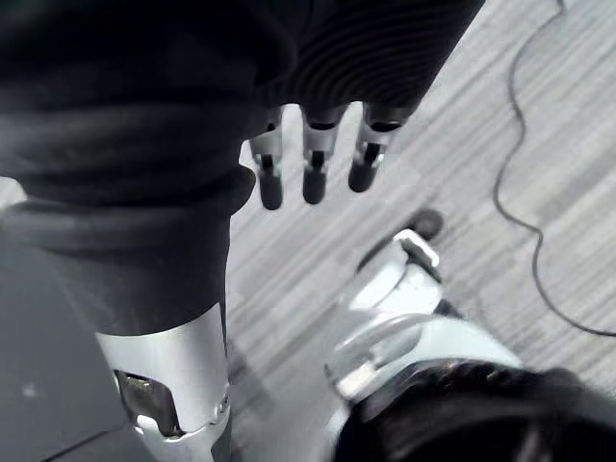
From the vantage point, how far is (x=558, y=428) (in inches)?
6.15

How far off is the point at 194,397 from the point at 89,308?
48 millimetres

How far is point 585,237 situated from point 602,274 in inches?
2.84

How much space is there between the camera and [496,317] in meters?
0.54

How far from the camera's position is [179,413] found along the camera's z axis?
10.0 cm

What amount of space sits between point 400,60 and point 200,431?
0.468 ft

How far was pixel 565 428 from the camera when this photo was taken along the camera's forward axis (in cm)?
15.5

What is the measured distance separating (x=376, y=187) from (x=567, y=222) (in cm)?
36.2

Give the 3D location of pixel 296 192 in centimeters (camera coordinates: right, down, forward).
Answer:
(-0.1, -10.3, 64.9)

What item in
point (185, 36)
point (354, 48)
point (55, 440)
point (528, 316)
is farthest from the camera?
point (528, 316)

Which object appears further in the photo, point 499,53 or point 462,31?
point 499,53

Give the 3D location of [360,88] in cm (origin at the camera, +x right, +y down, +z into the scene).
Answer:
(1.9, -4.5, 8.6)

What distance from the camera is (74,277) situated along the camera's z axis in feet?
0.23

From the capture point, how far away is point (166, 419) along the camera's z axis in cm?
10.0

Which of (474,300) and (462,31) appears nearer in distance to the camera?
(462,31)

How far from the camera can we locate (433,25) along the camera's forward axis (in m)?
0.07

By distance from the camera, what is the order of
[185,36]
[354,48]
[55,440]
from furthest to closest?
[55,440], [354,48], [185,36]

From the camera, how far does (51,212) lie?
0.06 metres

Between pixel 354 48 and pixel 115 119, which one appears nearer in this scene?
pixel 115 119

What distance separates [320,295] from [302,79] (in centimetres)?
56.5

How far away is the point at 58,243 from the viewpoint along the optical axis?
0.06 metres

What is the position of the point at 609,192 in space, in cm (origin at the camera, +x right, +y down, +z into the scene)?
(58.7, -8.7, 53.2)

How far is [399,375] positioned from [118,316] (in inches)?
8.56
